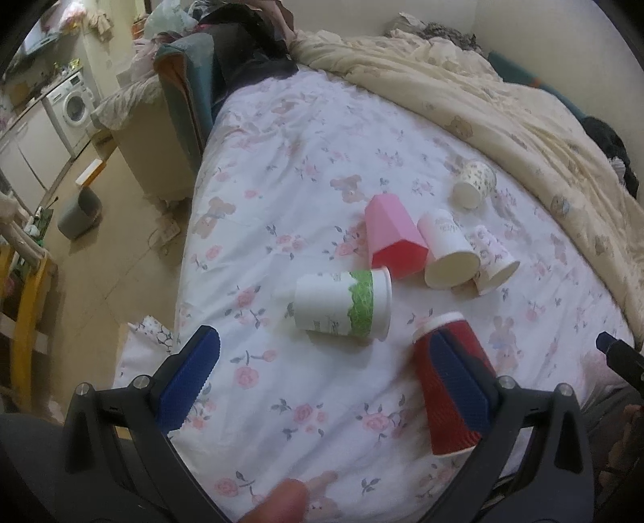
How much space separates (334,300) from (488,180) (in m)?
0.34

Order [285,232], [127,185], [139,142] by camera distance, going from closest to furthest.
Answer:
[285,232], [139,142], [127,185]

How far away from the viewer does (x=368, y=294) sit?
20.5cm

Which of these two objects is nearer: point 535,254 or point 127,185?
point 535,254

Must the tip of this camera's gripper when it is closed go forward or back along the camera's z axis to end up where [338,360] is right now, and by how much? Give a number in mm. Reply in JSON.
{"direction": "forward", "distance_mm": 101}

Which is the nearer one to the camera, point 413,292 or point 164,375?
point 164,375

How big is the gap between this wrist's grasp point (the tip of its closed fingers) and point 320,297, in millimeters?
81

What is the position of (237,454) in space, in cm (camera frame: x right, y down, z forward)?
(-7.4, 16.9, 15.6)

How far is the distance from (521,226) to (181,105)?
2.246ft

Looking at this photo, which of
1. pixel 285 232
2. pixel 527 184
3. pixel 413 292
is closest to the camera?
pixel 413 292

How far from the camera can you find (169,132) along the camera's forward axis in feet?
1.81

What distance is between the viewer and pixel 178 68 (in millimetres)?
286

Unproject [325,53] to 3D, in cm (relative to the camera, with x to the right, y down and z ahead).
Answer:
(0.8, -70.7, 63.5)

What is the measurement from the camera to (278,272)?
0.28m

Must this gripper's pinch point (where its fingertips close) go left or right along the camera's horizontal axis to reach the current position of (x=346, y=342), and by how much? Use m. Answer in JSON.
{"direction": "right", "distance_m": 0.023}

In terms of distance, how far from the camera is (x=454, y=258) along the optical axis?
243 millimetres

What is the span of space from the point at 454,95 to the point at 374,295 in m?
0.58

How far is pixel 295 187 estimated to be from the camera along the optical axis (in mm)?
348

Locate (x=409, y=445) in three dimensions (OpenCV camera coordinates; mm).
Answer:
(84, 183, 181)

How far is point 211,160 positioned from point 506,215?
53.8 centimetres

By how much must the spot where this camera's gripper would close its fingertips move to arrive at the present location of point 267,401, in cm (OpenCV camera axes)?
(-5.0, 9.5, 6.4)

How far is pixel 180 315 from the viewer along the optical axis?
232 millimetres

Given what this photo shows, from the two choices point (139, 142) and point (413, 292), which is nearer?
point (413, 292)

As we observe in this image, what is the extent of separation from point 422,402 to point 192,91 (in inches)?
23.44

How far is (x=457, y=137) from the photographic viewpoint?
0.47 m

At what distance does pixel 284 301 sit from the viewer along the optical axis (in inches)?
10.31

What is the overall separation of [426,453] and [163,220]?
1136mm
